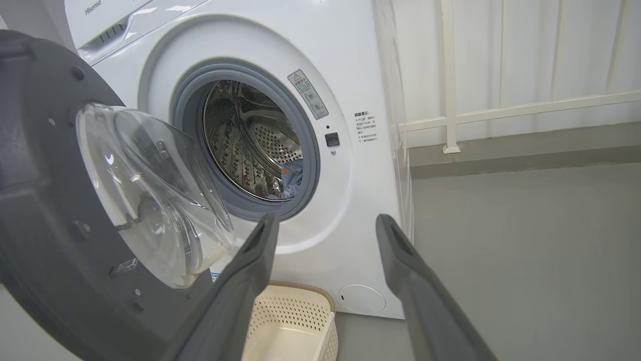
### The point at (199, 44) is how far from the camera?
Approximately 40.1 centimeters.

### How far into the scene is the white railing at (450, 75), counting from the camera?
It's 94.5 centimeters away.

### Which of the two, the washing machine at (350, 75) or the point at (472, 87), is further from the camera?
Probably the point at (472, 87).

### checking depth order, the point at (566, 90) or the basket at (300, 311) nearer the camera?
The basket at (300, 311), by the look of it.

